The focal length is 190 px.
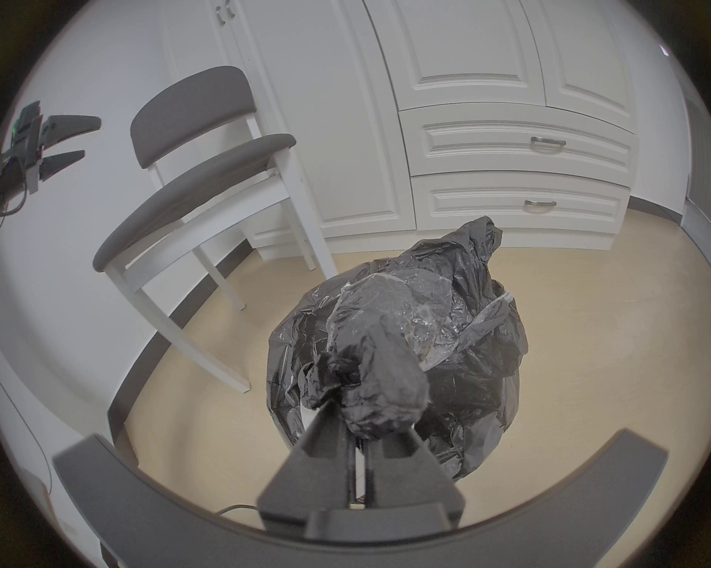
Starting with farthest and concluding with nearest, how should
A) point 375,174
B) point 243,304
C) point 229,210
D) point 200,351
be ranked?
point 243,304 > point 375,174 > point 200,351 > point 229,210

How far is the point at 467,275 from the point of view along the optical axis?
0.091 m

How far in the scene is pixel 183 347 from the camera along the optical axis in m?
0.287

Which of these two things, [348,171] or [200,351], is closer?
[200,351]

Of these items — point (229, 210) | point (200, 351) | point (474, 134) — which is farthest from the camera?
point (474, 134)

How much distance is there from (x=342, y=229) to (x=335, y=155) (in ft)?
0.873

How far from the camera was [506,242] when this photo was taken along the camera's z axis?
1.777ft

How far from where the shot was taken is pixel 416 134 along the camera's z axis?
41.2 centimetres

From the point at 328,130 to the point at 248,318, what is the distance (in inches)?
26.51

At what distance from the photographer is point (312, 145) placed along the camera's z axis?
1.654 ft

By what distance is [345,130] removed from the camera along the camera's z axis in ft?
1.486

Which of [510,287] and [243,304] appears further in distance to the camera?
[243,304]

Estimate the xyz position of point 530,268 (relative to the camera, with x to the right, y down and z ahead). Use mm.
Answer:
(532, -48, 458)

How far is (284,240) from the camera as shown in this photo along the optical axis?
82.3 centimetres

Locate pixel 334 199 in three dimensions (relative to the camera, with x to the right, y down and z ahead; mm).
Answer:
(-72, -291, 624)

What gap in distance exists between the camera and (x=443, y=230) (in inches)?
23.32

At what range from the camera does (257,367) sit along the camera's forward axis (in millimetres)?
472

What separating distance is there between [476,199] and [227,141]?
89.2cm

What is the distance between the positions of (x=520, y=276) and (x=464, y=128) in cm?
43.2

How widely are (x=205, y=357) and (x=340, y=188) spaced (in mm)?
600

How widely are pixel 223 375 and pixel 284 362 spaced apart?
33.6cm

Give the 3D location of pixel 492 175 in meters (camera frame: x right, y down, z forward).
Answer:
(0.379, -0.302, 0.418)

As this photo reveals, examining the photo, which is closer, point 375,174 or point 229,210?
point 229,210
